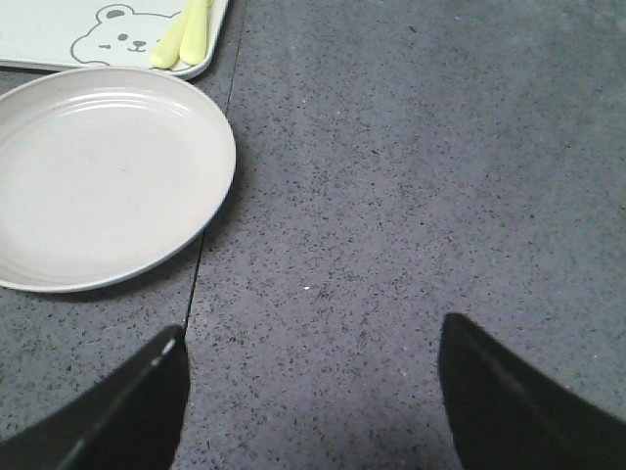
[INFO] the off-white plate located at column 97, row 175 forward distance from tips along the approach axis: 245 mm
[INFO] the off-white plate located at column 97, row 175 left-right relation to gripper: left
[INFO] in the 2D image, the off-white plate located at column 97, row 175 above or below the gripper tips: above
